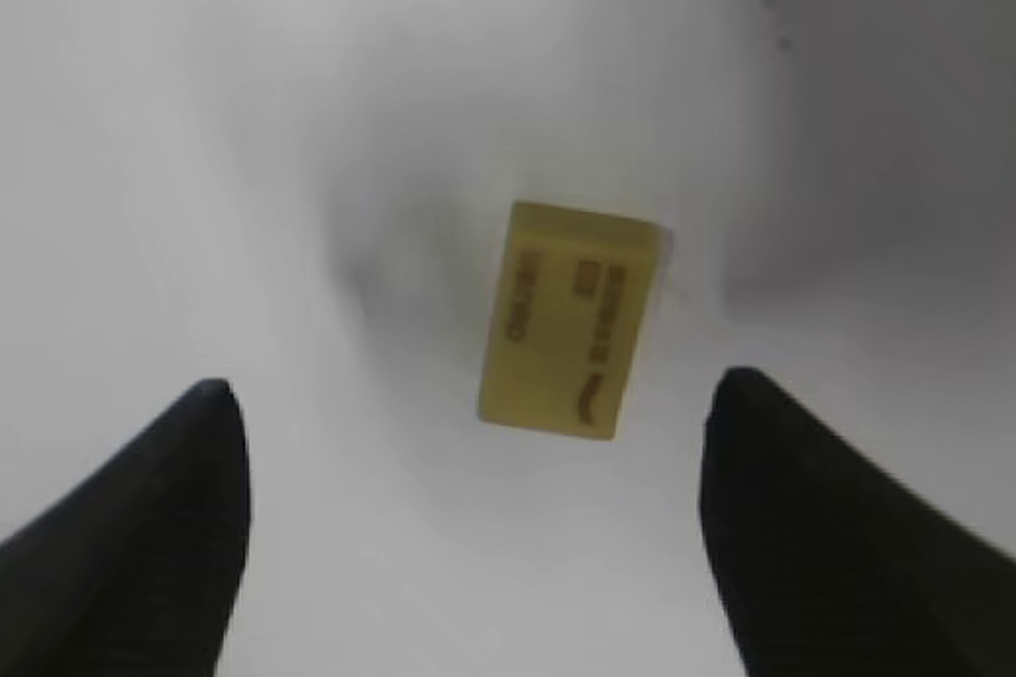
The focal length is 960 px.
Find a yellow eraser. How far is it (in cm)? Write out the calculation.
Pixel: (577, 269)
Endpoints: (549, 430), (589, 212)
Apparent size = sqrt((589 - 549)^2 + (430 - 212)^2) = 222 px
Physical size: about 3.2 cm
Distance from the camera = focal length * physical size / apparent size = 960 * 3.2 / 222 = 13.8 cm
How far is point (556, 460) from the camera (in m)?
0.155
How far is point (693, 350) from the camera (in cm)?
14.6
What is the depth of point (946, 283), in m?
0.139
